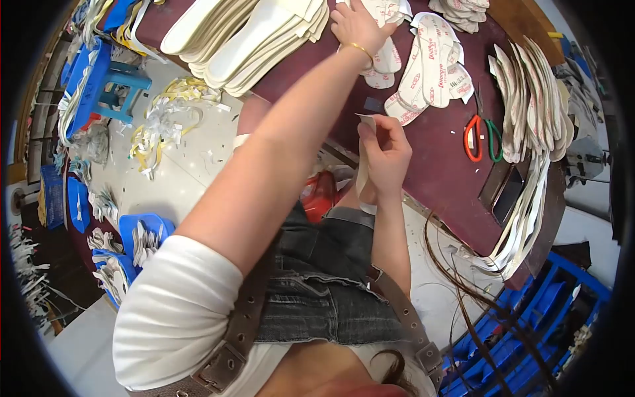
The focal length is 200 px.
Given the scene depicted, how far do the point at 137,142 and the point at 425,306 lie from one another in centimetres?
235.2

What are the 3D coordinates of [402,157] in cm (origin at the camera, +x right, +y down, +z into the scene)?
(11.6, -4.9, 25.4)

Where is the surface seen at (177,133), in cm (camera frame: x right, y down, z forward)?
(-84.0, -36.9, 98.3)

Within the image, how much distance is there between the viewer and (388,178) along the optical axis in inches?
10.63

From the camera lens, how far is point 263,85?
0.333 meters

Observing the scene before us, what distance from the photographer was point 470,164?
34.2cm

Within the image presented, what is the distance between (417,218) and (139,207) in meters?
1.896

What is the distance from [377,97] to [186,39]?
0.337 m

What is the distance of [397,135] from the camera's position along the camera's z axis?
0.246m

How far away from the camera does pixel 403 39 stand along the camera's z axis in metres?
0.296

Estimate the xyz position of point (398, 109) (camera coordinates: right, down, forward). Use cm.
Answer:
(14.8, -15.2, 32.3)

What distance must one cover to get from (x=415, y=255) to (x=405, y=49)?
1148mm

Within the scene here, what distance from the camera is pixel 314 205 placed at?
552mm

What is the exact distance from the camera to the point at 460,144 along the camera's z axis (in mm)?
336

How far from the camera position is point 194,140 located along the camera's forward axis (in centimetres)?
101.2

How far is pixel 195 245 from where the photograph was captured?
111 millimetres
